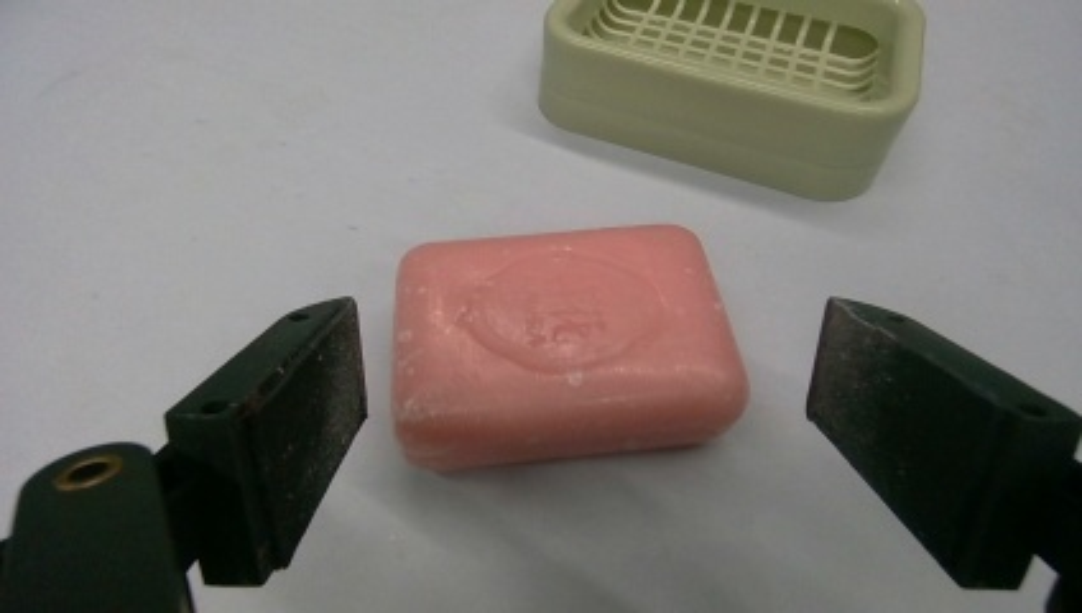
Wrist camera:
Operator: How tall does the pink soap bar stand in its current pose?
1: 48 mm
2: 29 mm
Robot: 2: 29 mm
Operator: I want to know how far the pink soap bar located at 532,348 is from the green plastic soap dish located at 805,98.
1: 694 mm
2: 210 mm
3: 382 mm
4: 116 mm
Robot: 4: 116 mm
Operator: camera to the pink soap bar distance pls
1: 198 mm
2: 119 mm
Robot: 2: 119 mm
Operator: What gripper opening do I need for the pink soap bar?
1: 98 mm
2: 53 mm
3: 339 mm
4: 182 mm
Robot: 2: 53 mm
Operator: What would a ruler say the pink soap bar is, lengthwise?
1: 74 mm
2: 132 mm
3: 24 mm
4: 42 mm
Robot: 1: 74 mm
